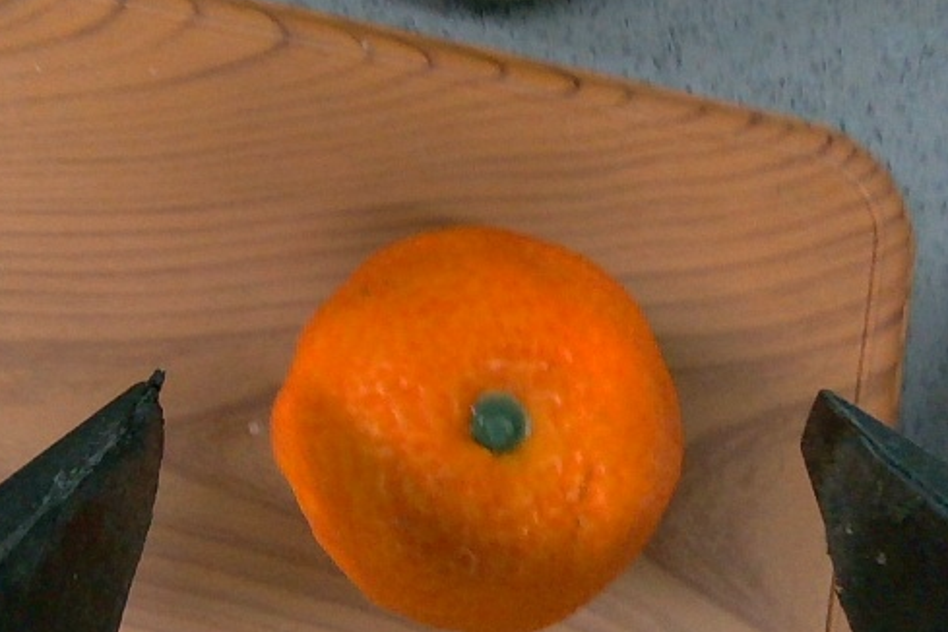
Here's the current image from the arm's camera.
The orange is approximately 6.3 cm in width.
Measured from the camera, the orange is 11.3 cm away.
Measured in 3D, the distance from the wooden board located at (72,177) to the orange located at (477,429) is 13.3 cm.
